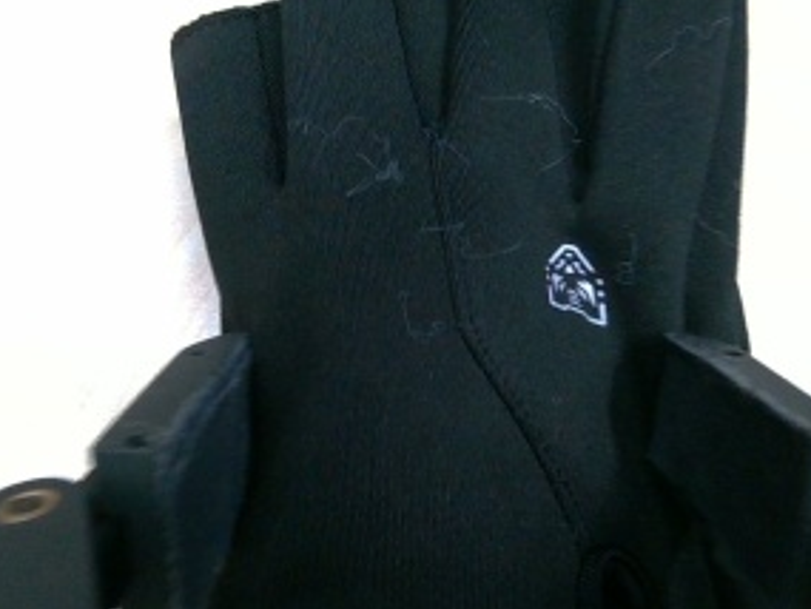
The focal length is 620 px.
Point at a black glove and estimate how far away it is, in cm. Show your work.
Pixel: (465, 152)
Opposite edges: (251, 336), (740, 332)
Apparent size = √((740 − 251)² + (336 − 332)²) = 489 px
True size ≈ 7.7 cm
Depth = focal length × true size / apparent size = 620 × 7.7 / 489 = 9.8 cm
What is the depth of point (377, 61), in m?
0.093
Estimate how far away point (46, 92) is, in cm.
13.3
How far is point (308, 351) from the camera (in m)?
0.090
